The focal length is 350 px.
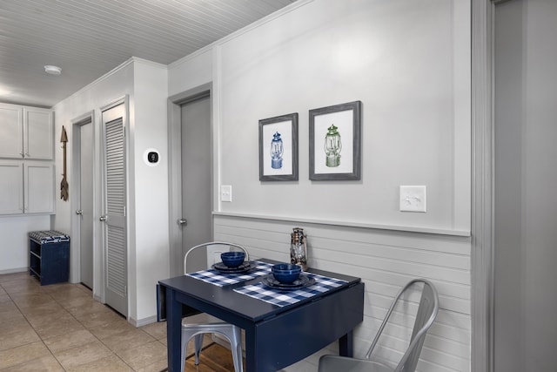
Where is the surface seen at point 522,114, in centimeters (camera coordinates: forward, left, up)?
(147, -103, 30)

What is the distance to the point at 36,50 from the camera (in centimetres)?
300

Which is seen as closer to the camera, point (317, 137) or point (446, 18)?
point (446, 18)

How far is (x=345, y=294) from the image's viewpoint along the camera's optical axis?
1766mm

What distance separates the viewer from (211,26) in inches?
101

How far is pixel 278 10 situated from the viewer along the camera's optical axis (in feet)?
7.66

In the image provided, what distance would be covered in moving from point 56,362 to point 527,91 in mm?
3331

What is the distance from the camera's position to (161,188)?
3352 millimetres

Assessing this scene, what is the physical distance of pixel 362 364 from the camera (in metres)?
1.66

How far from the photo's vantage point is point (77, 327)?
3178 millimetres

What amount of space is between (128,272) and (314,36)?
2.64 m

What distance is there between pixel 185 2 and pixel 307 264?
1817 mm

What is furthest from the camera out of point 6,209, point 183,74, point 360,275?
point 6,209

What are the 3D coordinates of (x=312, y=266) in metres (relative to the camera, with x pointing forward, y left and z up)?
(2.16, -0.21, -0.49)

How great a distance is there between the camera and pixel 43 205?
16.7ft

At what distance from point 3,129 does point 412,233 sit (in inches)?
210

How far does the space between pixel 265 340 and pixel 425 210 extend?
0.95 m

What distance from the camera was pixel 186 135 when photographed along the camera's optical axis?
336 cm

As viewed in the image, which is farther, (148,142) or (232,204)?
(148,142)

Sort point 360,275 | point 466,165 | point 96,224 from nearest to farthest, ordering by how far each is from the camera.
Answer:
point 466,165
point 360,275
point 96,224

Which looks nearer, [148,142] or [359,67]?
[359,67]

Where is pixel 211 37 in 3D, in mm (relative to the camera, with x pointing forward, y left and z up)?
(2754, 532, 1174)

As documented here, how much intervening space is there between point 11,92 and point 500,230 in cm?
531
